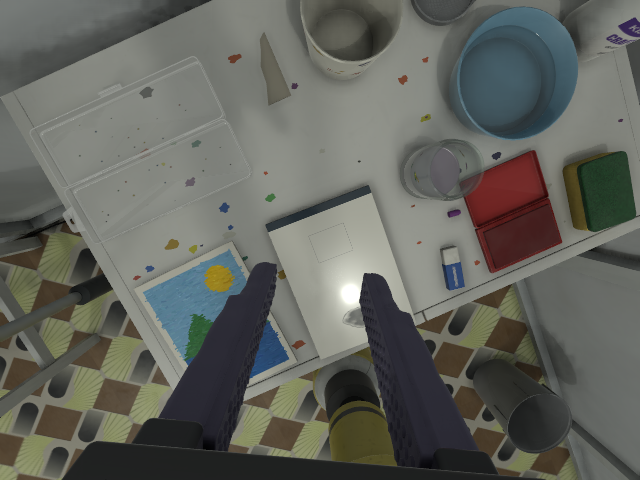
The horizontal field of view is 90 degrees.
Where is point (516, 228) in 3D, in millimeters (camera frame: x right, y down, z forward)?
(272, -16, 444)

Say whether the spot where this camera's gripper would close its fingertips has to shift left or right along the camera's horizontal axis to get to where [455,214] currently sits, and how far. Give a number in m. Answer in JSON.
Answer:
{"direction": "right", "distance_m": 0.187}

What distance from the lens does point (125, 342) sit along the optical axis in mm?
1276

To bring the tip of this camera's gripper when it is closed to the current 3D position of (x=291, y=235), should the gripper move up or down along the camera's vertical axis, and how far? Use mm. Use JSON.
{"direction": "up", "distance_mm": 28}

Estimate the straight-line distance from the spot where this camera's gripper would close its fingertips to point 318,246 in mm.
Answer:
268

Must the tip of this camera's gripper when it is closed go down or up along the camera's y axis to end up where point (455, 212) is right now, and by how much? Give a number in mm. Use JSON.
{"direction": "up", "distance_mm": 60}

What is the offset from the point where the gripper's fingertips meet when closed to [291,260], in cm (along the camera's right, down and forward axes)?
(-3.8, 0.6, 26.9)

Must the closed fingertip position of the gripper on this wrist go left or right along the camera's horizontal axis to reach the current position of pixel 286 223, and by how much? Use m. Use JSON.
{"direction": "left", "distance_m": 0.044}

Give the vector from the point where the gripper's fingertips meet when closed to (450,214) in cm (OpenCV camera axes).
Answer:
(17.9, -5.7, 27.2)

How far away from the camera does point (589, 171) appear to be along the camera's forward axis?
1.365ft

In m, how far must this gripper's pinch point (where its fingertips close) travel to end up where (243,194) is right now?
0.29

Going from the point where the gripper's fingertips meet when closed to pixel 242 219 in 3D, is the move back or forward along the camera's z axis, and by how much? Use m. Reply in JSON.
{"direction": "forward", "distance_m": 0.265}

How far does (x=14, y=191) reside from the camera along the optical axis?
0.82 metres

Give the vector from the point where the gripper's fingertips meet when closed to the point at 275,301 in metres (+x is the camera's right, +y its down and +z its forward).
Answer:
(-0.062, 0.065, 0.286)

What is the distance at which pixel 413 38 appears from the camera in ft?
1.33

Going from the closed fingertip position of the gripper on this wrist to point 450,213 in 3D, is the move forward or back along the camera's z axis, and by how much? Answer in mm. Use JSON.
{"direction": "forward", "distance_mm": 272}

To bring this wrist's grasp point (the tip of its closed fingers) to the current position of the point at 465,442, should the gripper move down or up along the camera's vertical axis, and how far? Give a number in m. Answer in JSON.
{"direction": "down", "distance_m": 0.024}

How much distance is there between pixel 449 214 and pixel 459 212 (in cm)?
1.4
